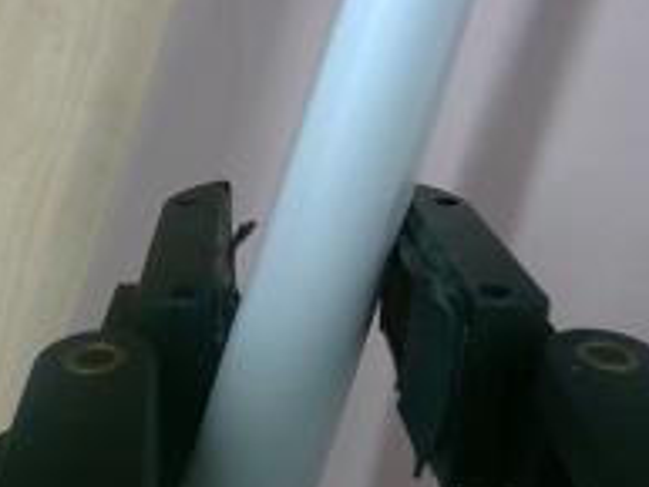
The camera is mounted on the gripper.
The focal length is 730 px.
what depth is the handle at pixel 371,75 at
Measure in millimeters. No need to be exact. about 94 millimeters
quick check: the point at 617,72 or the point at 385,172 closer to cam? the point at 385,172
Distance, the point at 617,72 to the handle at pixel 371,75 (millimeters)? No need to be exact. about 153 millimeters
If I'm looking through this camera, how far away is the point at 529,129 (millimeters)? No need to be exact. about 221 millimeters
